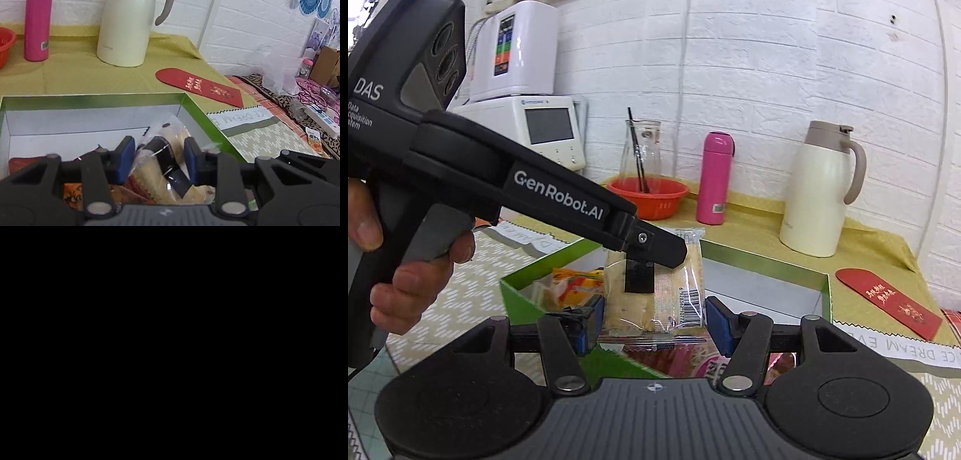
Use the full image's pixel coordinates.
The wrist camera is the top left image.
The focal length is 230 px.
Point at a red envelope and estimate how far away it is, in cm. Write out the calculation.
Location: (197, 86)
Edge pixels: (157, 71), (242, 100)
Apparent span = sqrt((242 - 157)^2 + (100 - 71)^2) = 90 px
Real span ≈ 23.2 cm
Depth = focal length * real span / apparent span = 230 * 23.2 / 90 = 59.3 cm
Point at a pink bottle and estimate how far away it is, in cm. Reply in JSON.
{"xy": [38, 19], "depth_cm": 43.5}
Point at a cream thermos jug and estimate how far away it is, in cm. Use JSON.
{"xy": [131, 17], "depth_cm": 52.0}
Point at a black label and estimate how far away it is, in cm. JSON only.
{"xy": [164, 158], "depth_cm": 13.9}
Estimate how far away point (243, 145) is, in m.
0.401
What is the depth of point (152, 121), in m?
0.374
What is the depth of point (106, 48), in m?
0.552
